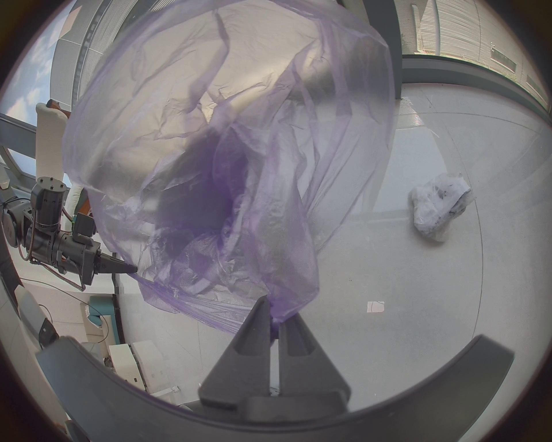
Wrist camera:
Input: What's the depth of the point at 333,307 in this frame? Answer in centimetres.
Output: 25.7
Input: Distance between the point at 368,187 and the point at 348,220 please
Answer in centimetres.
Output: 8.0
Input: How far does the camera sit from the point at 373,342? Answer in centimetres.
Output: 20.1
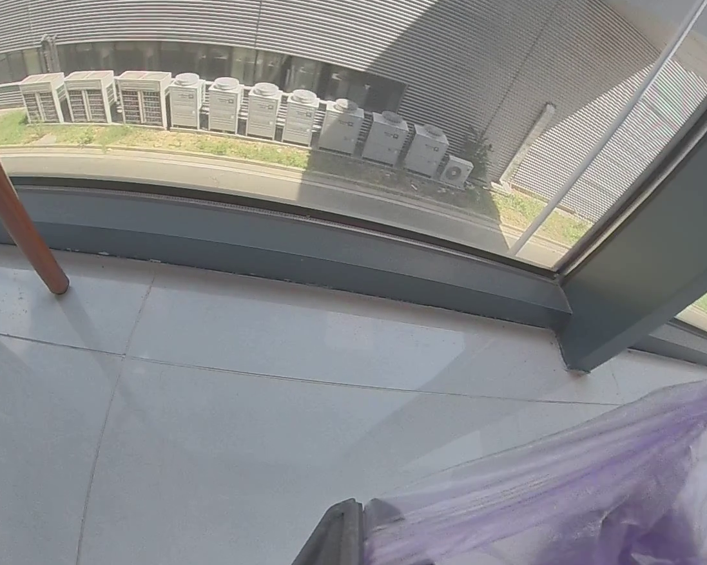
Input: What's the depth of the point at 366,247 in this frame? Answer in centimetres.
Output: 45.5
Input: Distance between the point at 82,478 and the point at 326,258 please
Answer in centimetres.
Output: 36.5
Input: How far does the camera sit from the point at 598,171? Answer in centimetres.
Output: 40.7
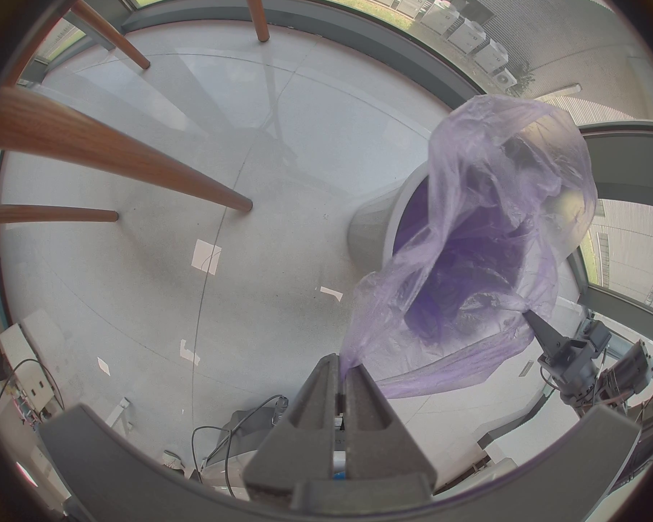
Input: What's the depth of the point at 253,187 in this frame? Answer in centimetres.
Output: 34.4
Input: Distance between the point at 308,309 and the point at 322,303 please
Answer in centimetres.
Output: 3.6
Input: How far does the camera sit from the point at 308,309? Answer in centimetres.
Output: 40.9
